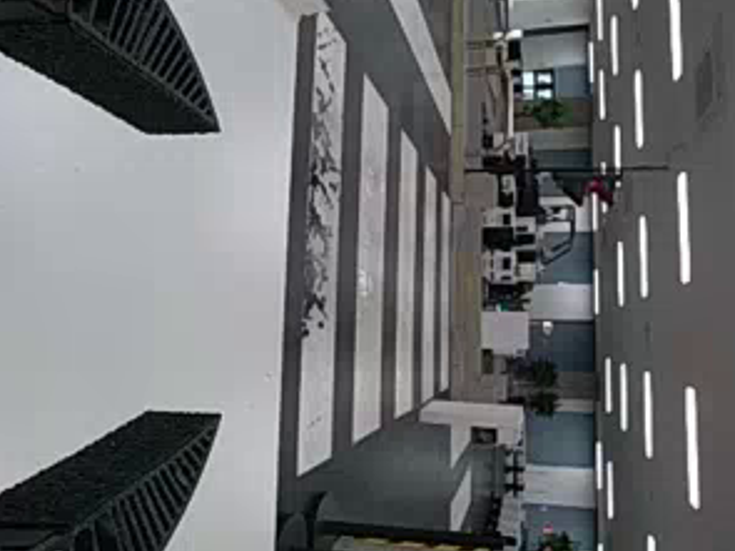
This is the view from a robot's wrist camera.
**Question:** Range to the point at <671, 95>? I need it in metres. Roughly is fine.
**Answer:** The point at <671, 95> sits about 6.35 metres away.

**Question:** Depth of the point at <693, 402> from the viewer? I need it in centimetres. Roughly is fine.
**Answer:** Around 548 centimetres.

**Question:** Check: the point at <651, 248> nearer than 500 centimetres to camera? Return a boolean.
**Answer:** False

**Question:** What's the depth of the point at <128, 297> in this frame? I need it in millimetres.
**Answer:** It's 426 millimetres away.

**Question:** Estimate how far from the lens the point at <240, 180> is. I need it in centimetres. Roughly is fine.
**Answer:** I'd estimate 58 centimetres.

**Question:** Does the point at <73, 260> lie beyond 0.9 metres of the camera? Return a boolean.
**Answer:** False

